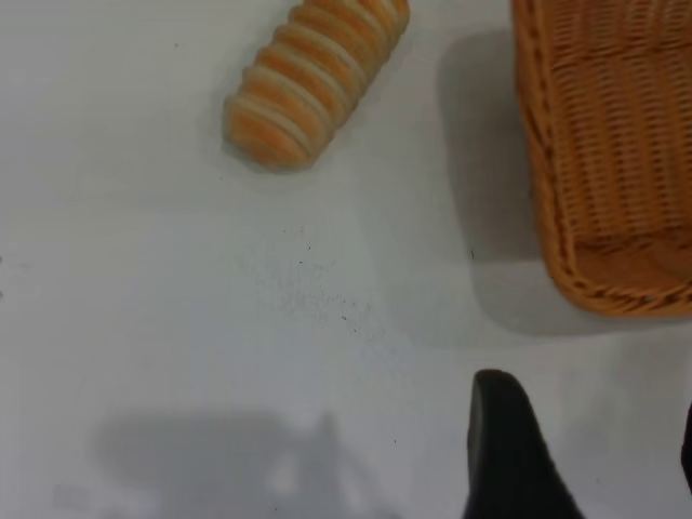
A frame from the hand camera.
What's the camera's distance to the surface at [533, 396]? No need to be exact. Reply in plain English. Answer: That's 398 mm.
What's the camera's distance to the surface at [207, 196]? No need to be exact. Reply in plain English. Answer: That's 390 mm.
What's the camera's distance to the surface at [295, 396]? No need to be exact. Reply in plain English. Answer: That's 372 mm.
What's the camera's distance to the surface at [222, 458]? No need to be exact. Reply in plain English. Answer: That's 357 mm.
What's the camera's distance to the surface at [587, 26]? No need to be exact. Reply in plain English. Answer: That's 429 mm.
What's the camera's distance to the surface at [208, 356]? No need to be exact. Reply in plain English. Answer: That's 369 mm.
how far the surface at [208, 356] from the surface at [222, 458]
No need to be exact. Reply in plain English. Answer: The distance is about 56 mm.
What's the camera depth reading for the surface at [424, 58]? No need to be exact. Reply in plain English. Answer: About 439 mm.
